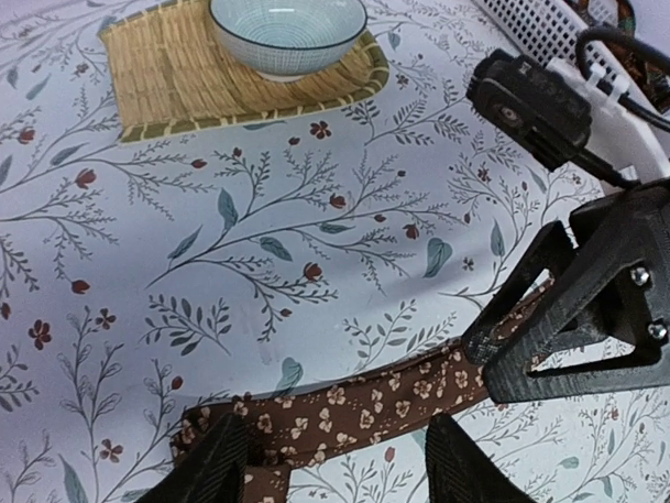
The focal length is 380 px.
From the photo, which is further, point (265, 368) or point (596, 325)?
point (265, 368)

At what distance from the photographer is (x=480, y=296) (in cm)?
25.5

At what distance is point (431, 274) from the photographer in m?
0.251

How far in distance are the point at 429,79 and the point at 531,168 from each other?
0.428ft

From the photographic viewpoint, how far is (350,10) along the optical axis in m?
0.241

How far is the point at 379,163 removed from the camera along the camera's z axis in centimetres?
27.2

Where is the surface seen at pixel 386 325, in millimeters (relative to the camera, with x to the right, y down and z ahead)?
(32, 46, 230)

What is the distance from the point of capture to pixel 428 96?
1.035 ft

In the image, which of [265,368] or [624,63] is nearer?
[265,368]

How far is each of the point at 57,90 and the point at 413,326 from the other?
324 millimetres

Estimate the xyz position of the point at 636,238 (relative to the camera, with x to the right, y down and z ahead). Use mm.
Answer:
(94, -3, 91)

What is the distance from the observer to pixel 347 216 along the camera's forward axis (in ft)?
0.819

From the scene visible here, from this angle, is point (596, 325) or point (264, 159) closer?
point (596, 325)

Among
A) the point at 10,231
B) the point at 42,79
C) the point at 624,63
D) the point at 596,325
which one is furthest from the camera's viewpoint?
the point at 624,63

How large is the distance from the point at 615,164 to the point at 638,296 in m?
0.069

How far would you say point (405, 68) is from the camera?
1.056 ft

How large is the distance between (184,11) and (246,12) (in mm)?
59

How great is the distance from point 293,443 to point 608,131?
0.218 meters

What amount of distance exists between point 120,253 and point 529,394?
0.221 metres

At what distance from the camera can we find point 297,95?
0.848 ft

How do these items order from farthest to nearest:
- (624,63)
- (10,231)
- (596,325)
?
(624,63), (10,231), (596,325)

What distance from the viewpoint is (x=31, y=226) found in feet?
0.621

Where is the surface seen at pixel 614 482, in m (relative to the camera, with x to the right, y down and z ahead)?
(0.251, 0.210, 0.228)
